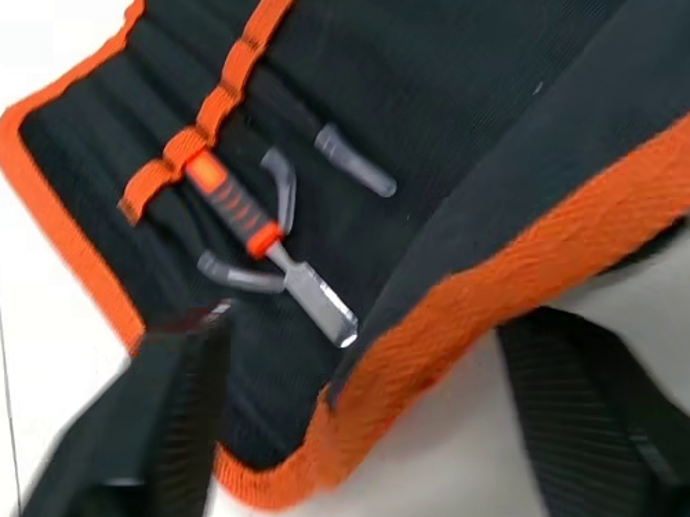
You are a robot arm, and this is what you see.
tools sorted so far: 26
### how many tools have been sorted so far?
26 tools

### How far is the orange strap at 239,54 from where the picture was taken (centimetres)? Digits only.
16.3

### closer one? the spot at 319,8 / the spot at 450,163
spot at 450,163

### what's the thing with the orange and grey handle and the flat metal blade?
a chisel

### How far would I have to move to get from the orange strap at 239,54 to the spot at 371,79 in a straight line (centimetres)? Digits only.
4.8

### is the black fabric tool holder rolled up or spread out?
spread out

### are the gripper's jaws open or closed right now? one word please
open

